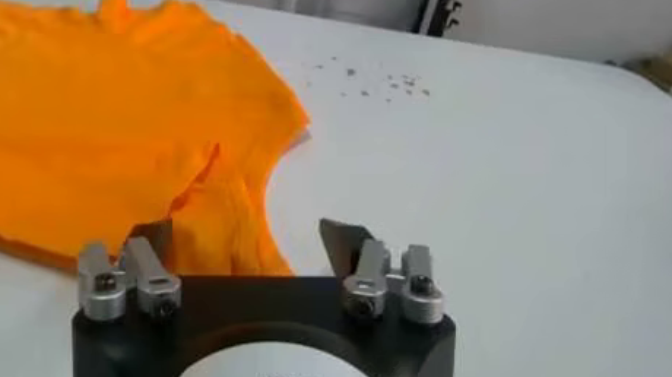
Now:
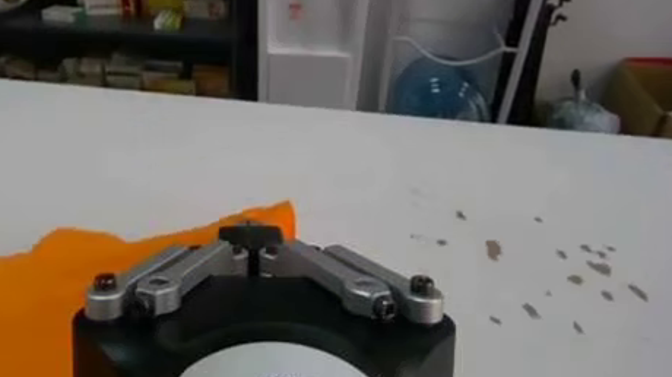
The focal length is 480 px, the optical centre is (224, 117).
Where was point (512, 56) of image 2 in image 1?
hidden
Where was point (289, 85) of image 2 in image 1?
hidden
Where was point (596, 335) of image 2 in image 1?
[397, 103]
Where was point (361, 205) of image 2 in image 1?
[272, 48]
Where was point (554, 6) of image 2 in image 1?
[449, 10]
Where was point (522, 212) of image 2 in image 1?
[372, 61]
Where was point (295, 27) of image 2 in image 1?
[235, 0]
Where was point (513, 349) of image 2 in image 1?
[349, 104]
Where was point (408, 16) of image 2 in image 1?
[333, 8]
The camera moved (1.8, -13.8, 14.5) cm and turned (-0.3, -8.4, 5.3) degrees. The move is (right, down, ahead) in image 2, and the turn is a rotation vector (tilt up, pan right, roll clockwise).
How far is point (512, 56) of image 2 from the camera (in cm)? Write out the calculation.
In image 1: hidden, so can't triangulate
Depth by eye ≈ 135.9 cm
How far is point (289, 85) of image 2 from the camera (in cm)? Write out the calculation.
In image 1: hidden, so can't triangulate
Depth by eye ≈ 143.7 cm
